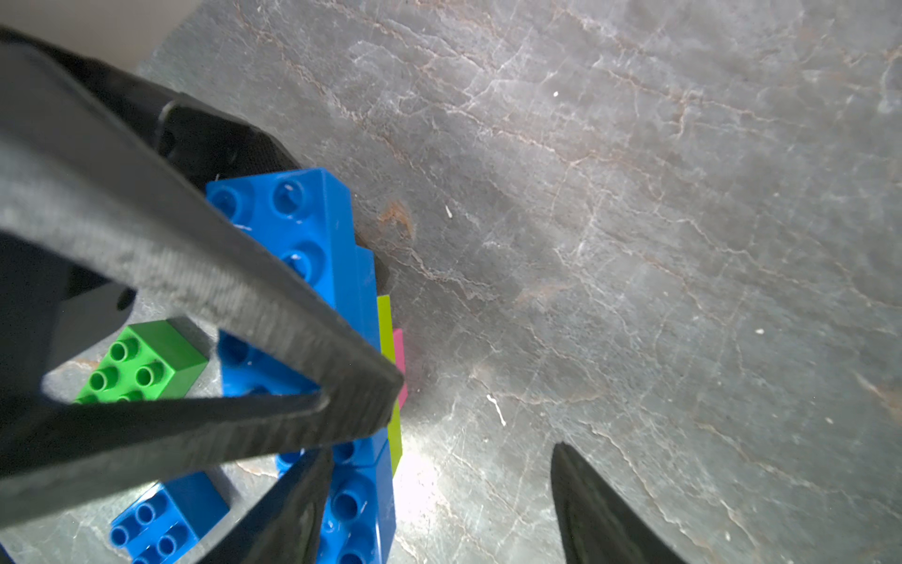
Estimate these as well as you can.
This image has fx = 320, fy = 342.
To point right at the blue square brick at (170, 518), I need to shift 125mm left and 67mm down.
The forward distance from the fingertips along the approach axis to the blue square brick at (170, 518) is 20mm.
